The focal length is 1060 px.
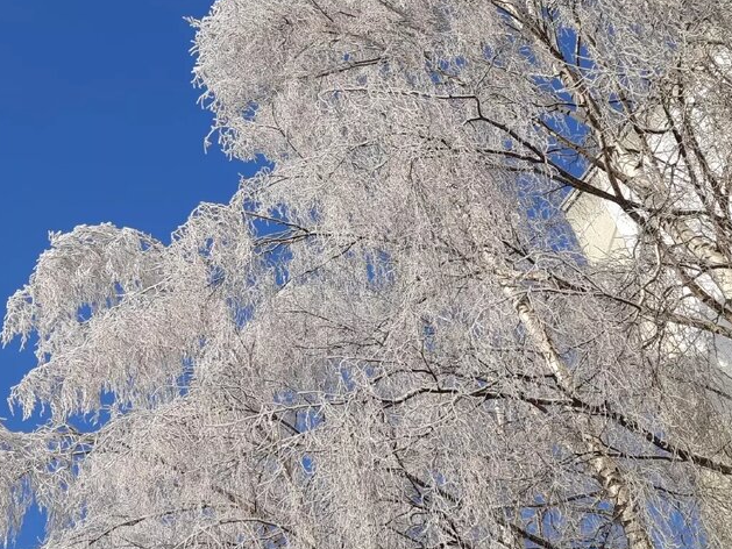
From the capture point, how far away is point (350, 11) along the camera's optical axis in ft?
21.5

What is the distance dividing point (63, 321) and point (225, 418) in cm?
304

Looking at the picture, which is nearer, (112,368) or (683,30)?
(683,30)

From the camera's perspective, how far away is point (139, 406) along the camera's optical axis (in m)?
6.68

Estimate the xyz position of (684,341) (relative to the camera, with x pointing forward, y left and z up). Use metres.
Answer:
(4.76, -1.40, -0.30)

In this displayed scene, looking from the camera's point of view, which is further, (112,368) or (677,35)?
(112,368)

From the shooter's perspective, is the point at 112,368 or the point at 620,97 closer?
the point at 620,97

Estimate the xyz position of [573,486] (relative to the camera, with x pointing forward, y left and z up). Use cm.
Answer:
(449, -87, -89)

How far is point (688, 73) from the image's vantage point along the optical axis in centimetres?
402

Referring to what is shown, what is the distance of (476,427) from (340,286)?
2496 millimetres

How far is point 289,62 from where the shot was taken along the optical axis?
697 centimetres

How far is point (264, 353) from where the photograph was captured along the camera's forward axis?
240 inches

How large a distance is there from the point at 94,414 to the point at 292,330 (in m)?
1.91

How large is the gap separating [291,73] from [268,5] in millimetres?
467

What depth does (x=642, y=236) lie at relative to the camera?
4.24 meters

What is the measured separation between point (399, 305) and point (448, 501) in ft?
2.84

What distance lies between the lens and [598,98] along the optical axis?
4510 mm

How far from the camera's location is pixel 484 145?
496cm

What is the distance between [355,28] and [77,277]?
2.99 m

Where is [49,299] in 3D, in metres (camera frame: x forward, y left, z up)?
(7.84, 2.39, -0.19)

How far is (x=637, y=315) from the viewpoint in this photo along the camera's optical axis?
4.16 metres
